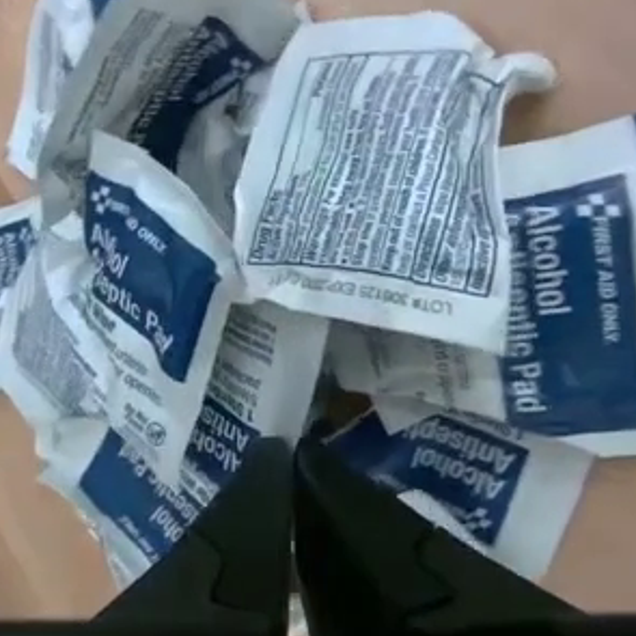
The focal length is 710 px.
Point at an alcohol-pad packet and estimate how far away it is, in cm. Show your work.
Position in the image: (374, 238)
Edges: (359, 322), (416, 14)
Apparent size = √((416 − 359)² + (322 − 14)²) = 313 px
Actual size ≈ 4.8 cm
Distance from the camera = focal length × actual size ÷ apparent size = 710 × 4.8 ÷ 313 = 10.9 cm
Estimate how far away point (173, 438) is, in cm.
12.6
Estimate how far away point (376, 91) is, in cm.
10.4
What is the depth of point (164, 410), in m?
0.126
